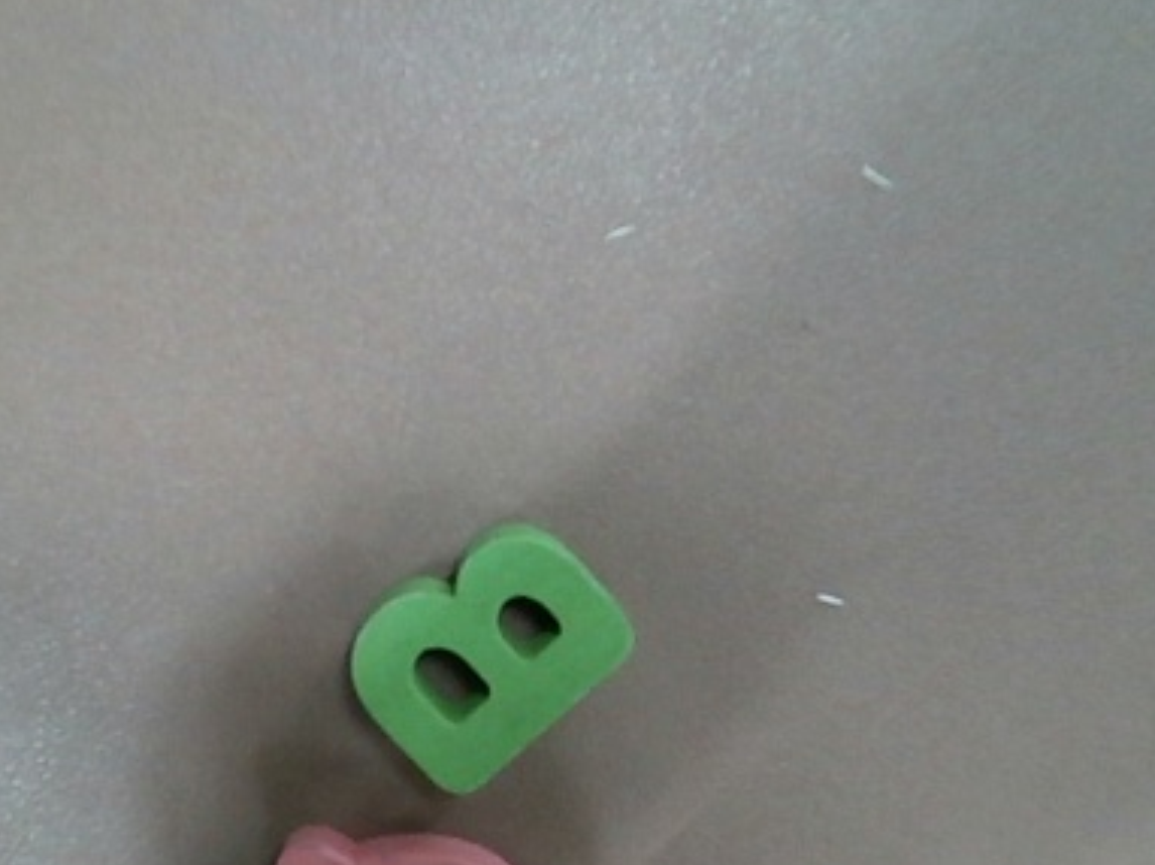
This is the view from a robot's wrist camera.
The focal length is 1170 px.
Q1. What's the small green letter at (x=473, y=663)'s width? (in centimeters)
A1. 3.1 cm.

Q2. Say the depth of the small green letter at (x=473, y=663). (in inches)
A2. 5.5 in.

